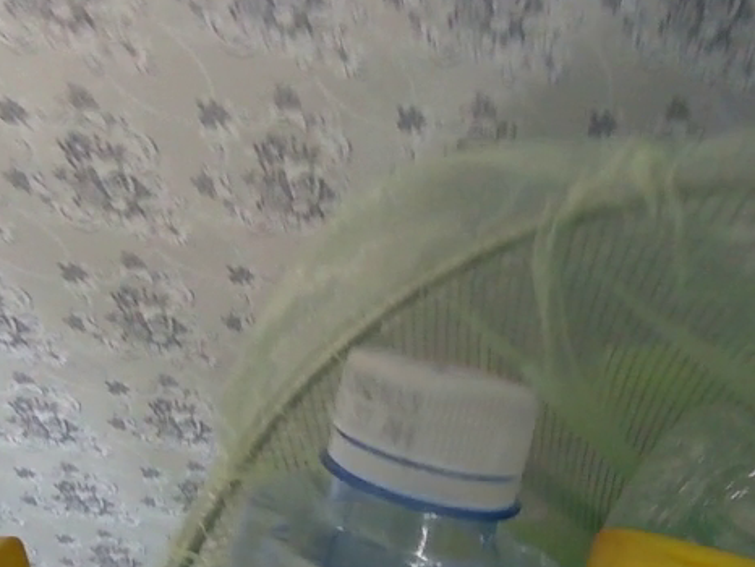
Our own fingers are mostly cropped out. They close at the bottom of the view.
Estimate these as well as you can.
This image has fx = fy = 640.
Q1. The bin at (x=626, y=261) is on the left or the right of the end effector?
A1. right

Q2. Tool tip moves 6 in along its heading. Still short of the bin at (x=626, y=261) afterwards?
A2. Nope.

